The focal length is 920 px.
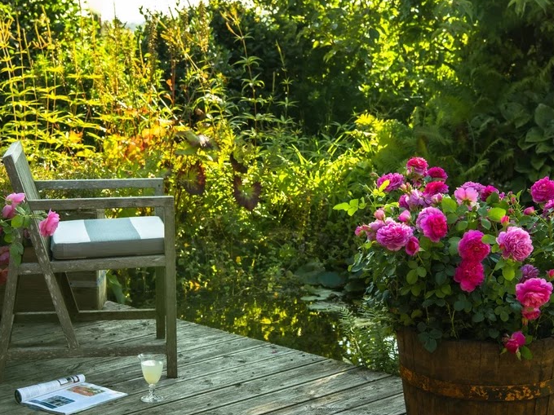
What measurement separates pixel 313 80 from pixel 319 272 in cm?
338

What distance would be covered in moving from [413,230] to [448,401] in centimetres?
52

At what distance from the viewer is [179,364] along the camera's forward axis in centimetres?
381

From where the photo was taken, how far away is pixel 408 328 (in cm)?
279

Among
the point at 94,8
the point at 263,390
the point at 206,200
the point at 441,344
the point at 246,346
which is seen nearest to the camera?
the point at 441,344

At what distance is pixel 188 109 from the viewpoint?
5971mm

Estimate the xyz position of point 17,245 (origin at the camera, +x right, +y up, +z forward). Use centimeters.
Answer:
(-92, -13, 329)

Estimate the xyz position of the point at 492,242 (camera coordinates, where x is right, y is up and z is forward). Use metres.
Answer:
(0.60, -0.10, 2.54)

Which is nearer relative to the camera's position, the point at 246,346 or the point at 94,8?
the point at 246,346

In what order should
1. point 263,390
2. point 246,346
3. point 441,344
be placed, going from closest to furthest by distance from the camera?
point 441,344
point 263,390
point 246,346

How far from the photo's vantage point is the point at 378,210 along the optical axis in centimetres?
280

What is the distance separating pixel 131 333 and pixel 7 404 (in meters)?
0.98

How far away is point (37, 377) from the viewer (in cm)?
367

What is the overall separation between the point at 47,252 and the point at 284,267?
2437 mm

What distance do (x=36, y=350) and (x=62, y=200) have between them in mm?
597

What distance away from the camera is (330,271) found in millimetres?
5559

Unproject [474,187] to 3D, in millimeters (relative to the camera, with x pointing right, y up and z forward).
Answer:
(608, 63, 2805)

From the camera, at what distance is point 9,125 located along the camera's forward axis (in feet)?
19.7

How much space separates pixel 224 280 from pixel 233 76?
2.78m

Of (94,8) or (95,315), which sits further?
(94,8)

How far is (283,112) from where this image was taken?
27.8 ft

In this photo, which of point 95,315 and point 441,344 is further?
point 95,315

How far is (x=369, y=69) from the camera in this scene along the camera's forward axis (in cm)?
843
